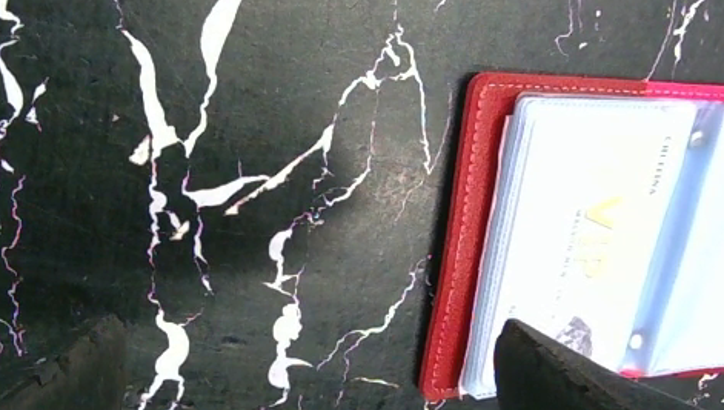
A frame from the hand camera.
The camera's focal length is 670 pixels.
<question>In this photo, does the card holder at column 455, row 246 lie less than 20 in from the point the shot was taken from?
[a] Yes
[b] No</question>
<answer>[a] Yes</answer>
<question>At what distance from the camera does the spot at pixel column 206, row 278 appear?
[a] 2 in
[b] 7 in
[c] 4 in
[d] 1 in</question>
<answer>[b] 7 in</answer>
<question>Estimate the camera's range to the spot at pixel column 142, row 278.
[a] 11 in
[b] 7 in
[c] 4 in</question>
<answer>[b] 7 in</answer>
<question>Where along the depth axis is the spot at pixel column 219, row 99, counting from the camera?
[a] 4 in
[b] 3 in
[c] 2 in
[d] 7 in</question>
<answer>[d] 7 in</answer>
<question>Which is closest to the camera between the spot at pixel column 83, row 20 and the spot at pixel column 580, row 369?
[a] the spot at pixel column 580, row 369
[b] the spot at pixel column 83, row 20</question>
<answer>[a] the spot at pixel column 580, row 369</answer>
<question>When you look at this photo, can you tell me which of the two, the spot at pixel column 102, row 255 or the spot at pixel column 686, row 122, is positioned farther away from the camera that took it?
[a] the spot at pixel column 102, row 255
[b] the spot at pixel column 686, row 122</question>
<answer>[b] the spot at pixel column 686, row 122</answer>
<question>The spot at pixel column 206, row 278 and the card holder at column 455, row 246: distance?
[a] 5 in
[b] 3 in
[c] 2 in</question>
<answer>[b] 3 in</answer>
